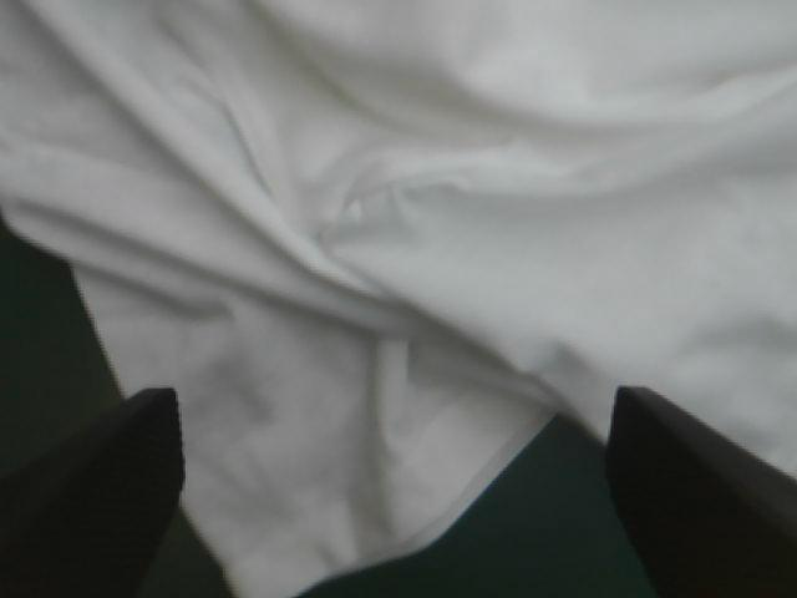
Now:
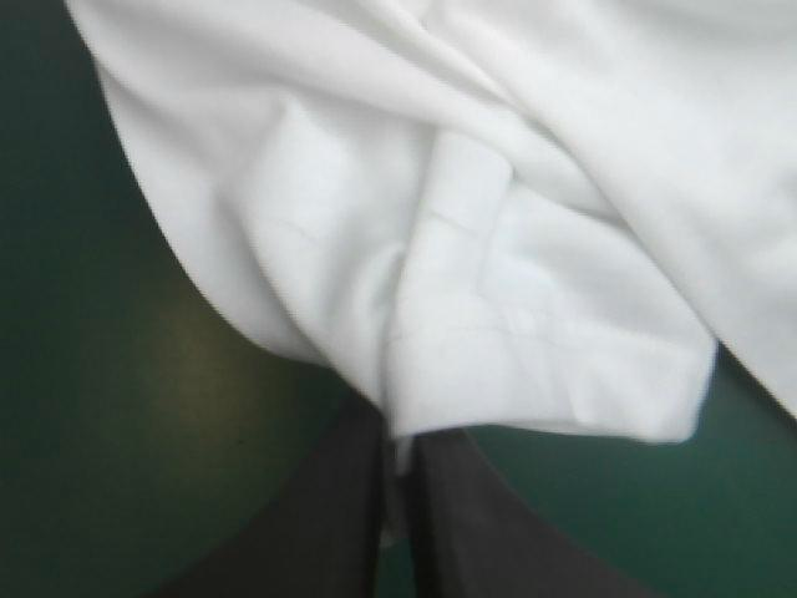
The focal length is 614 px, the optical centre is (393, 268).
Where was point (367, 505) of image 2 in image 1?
on the gripper
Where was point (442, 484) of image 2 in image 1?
on the gripper
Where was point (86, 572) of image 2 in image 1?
out of view
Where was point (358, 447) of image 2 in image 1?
on the gripper
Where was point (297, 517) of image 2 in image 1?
on the gripper
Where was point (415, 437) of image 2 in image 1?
on the gripper
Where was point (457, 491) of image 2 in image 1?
on the gripper
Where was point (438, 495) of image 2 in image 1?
on the gripper
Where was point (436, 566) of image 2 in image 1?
on the gripper
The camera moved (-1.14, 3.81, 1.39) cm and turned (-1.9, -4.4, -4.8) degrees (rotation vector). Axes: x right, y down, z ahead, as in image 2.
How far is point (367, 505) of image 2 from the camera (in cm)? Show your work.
Same point in image 1: it moves with the camera, so can't triangulate
Depth ≈ 8.0 cm
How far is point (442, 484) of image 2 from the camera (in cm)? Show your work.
Same point in image 1: it moves with the camera, so can't triangulate
Depth ≈ 8.2 cm
